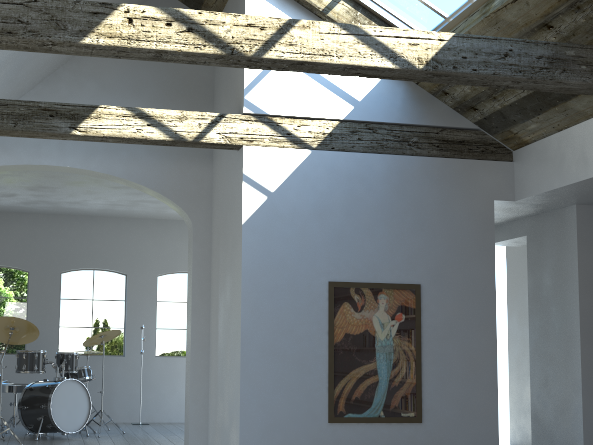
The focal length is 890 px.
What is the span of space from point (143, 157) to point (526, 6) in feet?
11.7

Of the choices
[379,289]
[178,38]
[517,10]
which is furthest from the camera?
[379,289]

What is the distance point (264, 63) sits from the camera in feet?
15.7

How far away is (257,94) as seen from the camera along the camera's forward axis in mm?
6760

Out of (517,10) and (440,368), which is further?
(440,368)

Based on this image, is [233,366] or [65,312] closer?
[233,366]

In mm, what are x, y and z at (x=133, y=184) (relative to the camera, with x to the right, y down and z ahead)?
(-1444, -337, 7778)

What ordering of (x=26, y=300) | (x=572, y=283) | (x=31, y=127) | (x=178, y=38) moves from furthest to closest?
(x=26, y=300) > (x=572, y=283) > (x=31, y=127) > (x=178, y=38)

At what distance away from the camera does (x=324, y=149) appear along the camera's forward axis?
6.87 meters

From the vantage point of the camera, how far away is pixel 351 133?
6.94m

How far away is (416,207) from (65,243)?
6.94 meters

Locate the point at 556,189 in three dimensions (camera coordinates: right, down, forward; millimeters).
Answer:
(1899, -240, 6701)

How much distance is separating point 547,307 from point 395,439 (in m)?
1.93

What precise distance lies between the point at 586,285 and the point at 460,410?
148cm

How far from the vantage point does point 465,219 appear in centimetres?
709

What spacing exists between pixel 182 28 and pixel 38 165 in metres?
3.35

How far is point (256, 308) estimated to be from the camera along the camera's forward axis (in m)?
6.53

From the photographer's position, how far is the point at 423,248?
6956mm

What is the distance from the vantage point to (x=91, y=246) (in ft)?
41.2

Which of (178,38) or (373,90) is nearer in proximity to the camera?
(178,38)

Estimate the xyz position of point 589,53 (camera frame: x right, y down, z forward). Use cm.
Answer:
(167, -96, 526)

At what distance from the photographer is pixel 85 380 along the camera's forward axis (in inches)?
428

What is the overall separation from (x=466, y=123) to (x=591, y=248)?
1433 millimetres
